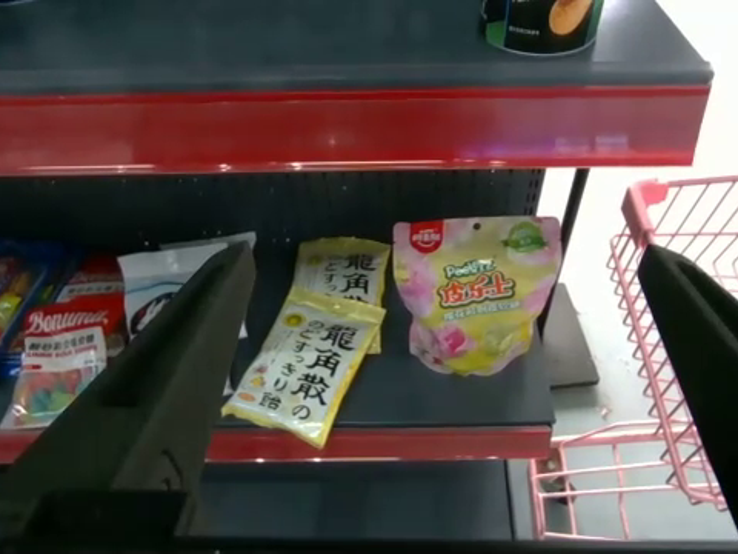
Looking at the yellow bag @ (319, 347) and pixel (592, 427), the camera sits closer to the yellow bag @ (319, 347).
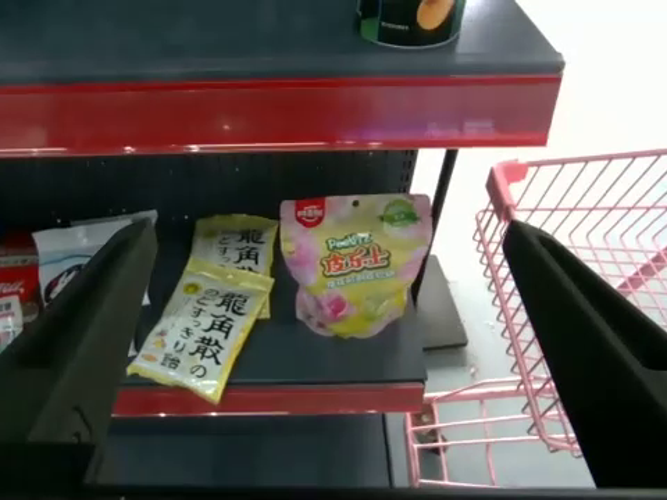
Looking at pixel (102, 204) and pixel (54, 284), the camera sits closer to pixel (54, 284).
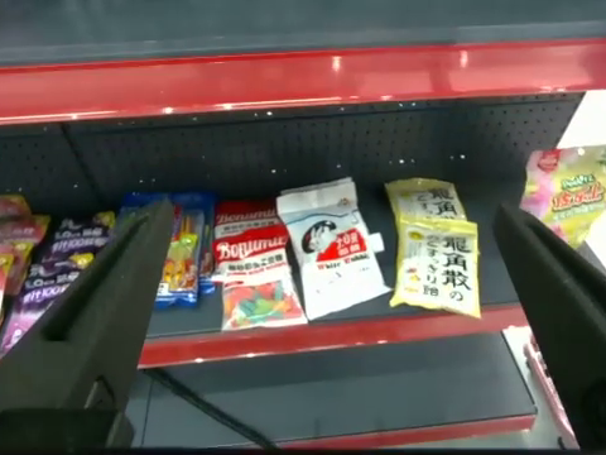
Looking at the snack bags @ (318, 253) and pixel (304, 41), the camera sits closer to pixel (304, 41).
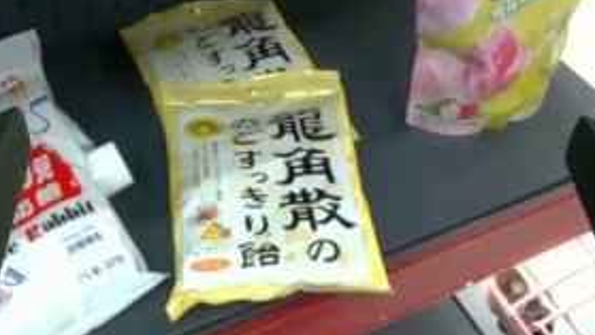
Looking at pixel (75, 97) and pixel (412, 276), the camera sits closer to pixel (412, 276).
